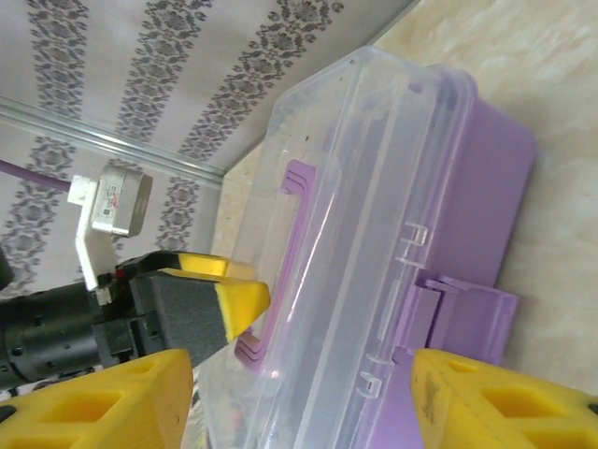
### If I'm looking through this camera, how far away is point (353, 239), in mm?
181

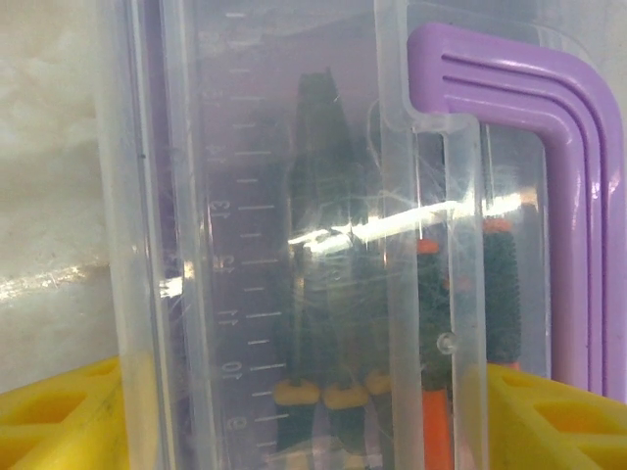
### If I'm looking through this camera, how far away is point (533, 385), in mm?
77

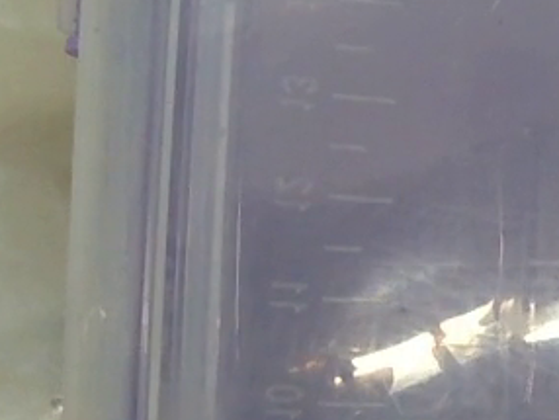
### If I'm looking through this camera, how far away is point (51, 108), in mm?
199

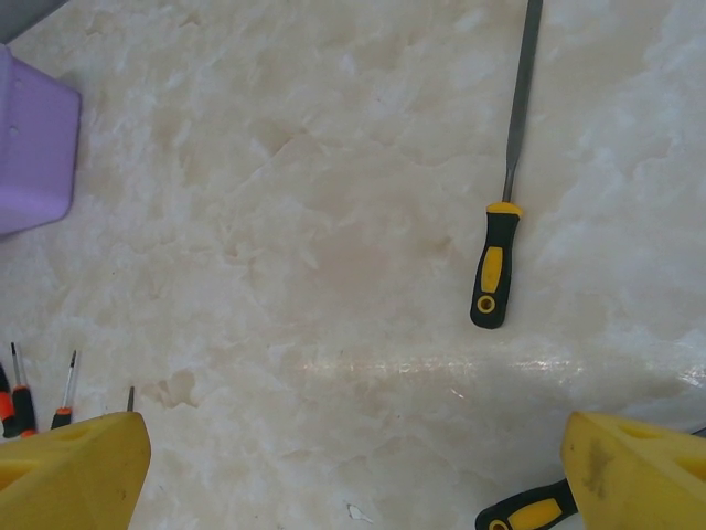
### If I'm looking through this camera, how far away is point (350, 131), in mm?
275

